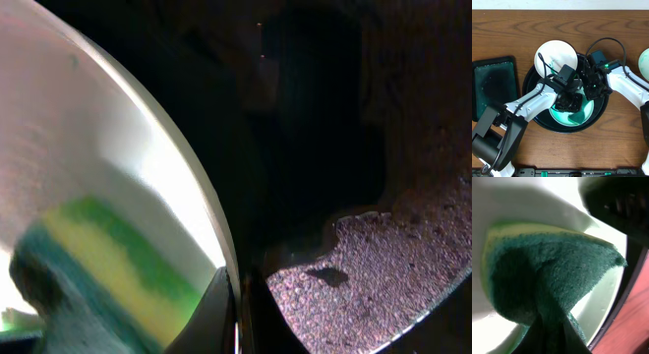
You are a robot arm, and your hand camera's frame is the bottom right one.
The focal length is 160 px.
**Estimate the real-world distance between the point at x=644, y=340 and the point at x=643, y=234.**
about 29.4 centimetres

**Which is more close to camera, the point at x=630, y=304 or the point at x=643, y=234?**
the point at x=643, y=234

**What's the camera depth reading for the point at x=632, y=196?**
about 7.6 centimetres

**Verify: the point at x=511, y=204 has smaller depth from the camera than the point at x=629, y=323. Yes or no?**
yes

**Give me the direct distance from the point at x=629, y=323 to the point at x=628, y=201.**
about 20.3 centimetres

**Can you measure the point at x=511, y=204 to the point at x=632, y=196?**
about 6.1 centimetres

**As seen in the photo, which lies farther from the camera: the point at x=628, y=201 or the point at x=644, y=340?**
the point at x=644, y=340

